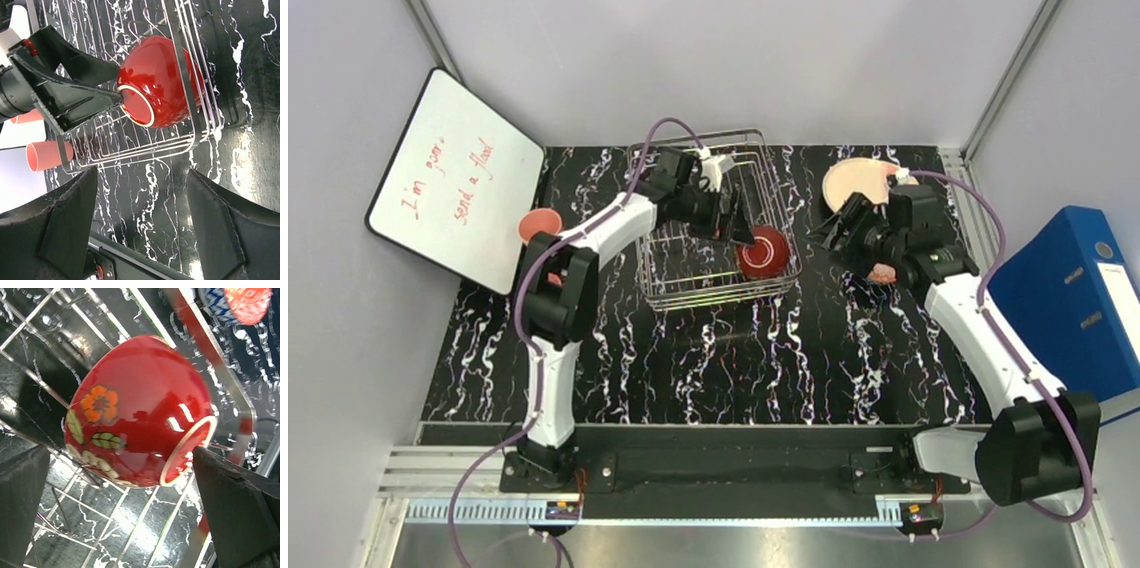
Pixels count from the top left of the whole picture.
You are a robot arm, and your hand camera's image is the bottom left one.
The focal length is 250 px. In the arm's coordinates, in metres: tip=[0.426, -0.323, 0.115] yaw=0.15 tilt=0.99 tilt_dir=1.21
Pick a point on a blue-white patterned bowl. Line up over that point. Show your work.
Blue-white patterned bowl: at (216, 292)
Spot straight below the gripper: (121, 449)
Offset right in the picture ≈ 0.171 m
Offset up in the picture ≈ 0.160 m
Picture right, in the arm's axes = (cos(yaw), sin(yaw)) = (cos(0.15), sin(0.15)) = (0.989, 0.149)
Picture up, in the arm's axes = (-sin(yaw), cos(yaw)) = (-0.149, 0.989)
Move = offset right · picture right + offset up · picture up = 0.171 · (0.989, 0.149) + 0.160 · (-0.149, 0.989) = (0.145, 0.184) m
Goal = tip + move = (0.426, -0.323) + (0.145, 0.184) = (0.571, -0.139) m
Distance to move = √(0.145² + 0.184²) = 0.234 m
Lined up before moving (within 0.02 m)? 0.234 ≥ 0.02, so no
